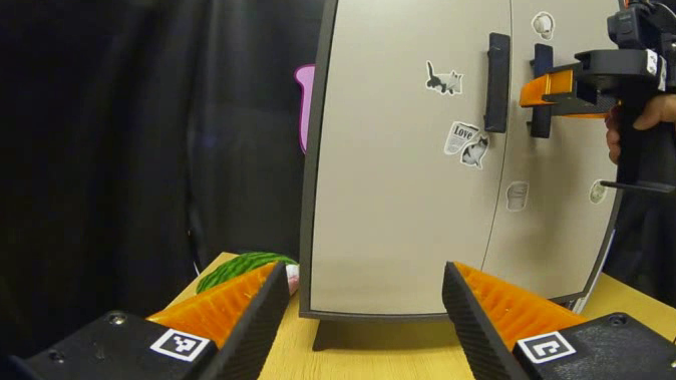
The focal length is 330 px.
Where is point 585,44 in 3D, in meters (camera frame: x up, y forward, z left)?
(0.230, 0.330, -0.376)

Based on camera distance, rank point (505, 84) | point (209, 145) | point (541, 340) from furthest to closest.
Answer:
point (209, 145) > point (505, 84) > point (541, 340)

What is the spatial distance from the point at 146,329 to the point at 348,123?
1.099 ft

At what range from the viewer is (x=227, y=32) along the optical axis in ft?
2.262

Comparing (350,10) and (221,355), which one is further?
(350,10)

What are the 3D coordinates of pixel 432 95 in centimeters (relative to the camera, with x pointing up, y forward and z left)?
(12.8, 36.3, -11.6)

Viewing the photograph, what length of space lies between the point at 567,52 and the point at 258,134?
0.691 metres

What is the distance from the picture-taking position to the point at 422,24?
0.338 metres

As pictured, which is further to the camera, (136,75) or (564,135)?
(136,75)

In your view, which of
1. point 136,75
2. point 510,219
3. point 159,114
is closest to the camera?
point 510,219

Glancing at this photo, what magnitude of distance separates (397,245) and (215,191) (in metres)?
0.581

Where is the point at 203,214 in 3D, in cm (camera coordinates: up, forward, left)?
(-9.1, 85.2, 37.9)

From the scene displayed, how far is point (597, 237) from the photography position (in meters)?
0.416

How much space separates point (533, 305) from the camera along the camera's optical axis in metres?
0.101

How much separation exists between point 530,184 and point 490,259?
0.443ft

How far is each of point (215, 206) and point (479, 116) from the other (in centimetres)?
71.9

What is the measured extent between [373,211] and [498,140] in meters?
0.194

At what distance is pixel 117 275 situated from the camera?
0.535 m

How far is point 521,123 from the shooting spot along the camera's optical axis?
367mm

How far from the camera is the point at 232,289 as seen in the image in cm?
12.7

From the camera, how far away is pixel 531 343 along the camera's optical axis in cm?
7.1

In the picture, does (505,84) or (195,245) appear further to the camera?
(195,245)

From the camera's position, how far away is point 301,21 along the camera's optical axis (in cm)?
67.0
